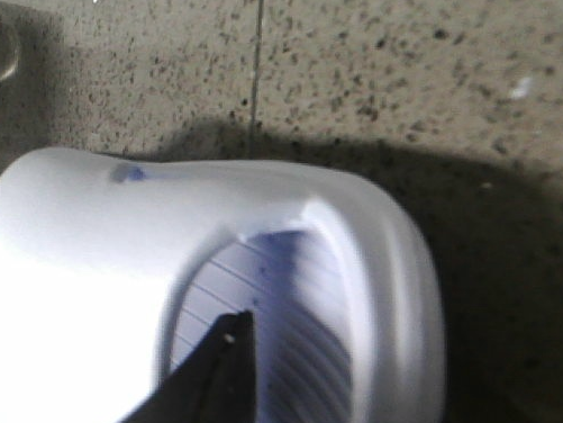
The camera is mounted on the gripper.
Which one is more in the foreground, the spot at pixel (x=221, y=68) or the ribbed footbed seen at (x=308, y=338)?
A) the spot at pixel (x=221, y=68)
B) the ribbed footbed seen at (x=308, y=338)
Answer:
B)
Which one is more in the foreground, the spot at pixel (x=406, y=413) or the spot at pixel (x=484, y=240)?
A) the spot at pixel (x=406, y=413)
B) the spot at pixel (x=484, y=240)
Answer:
A)
Which one is more in the foreground, the spot at pixel (x=464, y=321) or the spot at pixel (x=81, y=192)?
A) the spot at pixel (x=464, y=321)
B) the spot at pixel (x=81, y=192)
Answer:
A)
Which one is more in the foreground, the spot at pixel (x=154, y=70) or the spot at pixel (x=506, y=65)?
A) the spot at pixel (x=506, y=65)
B) the spot at pixel (x=154, y=70)
Answer:
A)
How far apart are the ribbed footbed seen at (x=308, y=338) and the spot at pixel (x=221, y=68) in real space, point to point?
A) 2 inches
B) 4 inches
Answer:
B)
The spot at pixel (x=406, y=413) and the spot at pixel (x=81, y=192): distance?
A) 2 inches
B) 4 inches
Answer:
B)
In three-dimensional space, how far apart are the spot at pixel (x=506, y=65) and the spot at pixel (x=464, y=321)?
A) 8 inches
B) 5 inches
C) 2 inches
D) 3 inches
Answer:
C)
